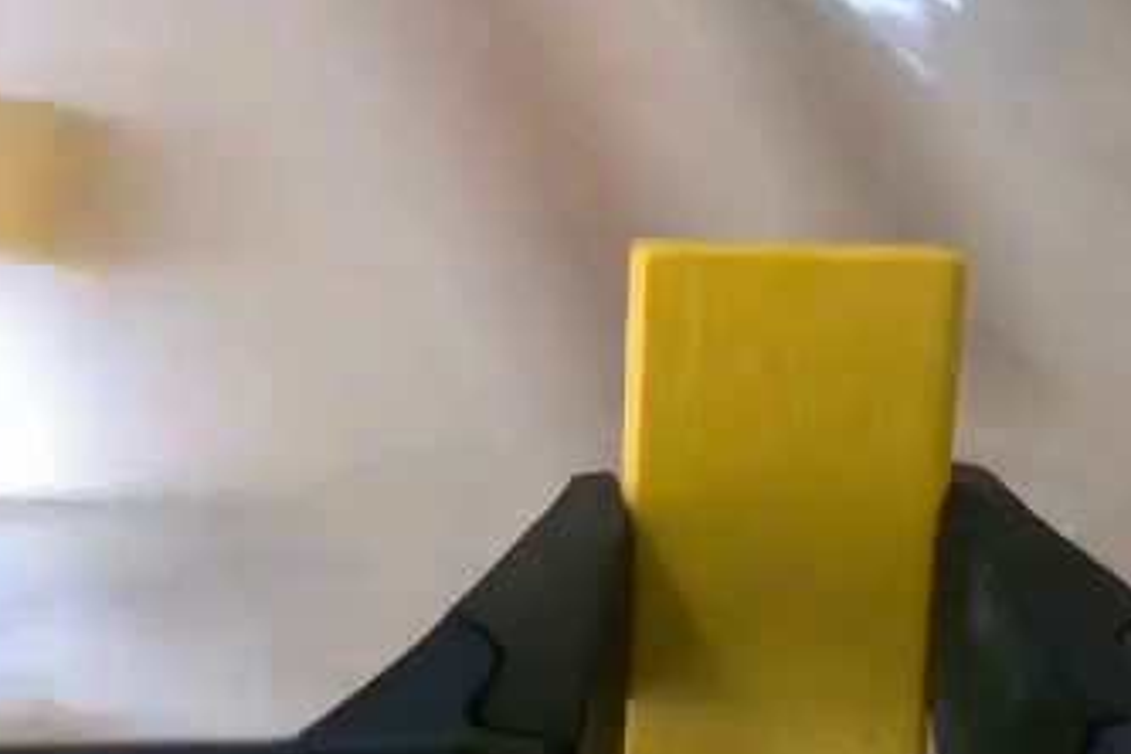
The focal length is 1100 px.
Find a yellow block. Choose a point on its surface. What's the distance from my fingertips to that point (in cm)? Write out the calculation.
Where the fingertips would meet: pixel (761, 535), depth ≈ 11.0 cm
Yellow block: pixel (793, 337), depth ≈ 9.1 cm
Ahead = object depth - fingertip depth = 9.1 - 11.0 = -1.9 cm
Right of the fingertips ≈ 0.1 cm
Down from the fingertips ≈ -1.9 cm
Distance = √(ahead² + right² + down²) = √((-1.9)² + 0.1² + (-1.9)²) = 2.7 cm
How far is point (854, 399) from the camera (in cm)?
9.2
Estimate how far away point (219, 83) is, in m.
0.244
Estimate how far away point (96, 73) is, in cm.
25.3
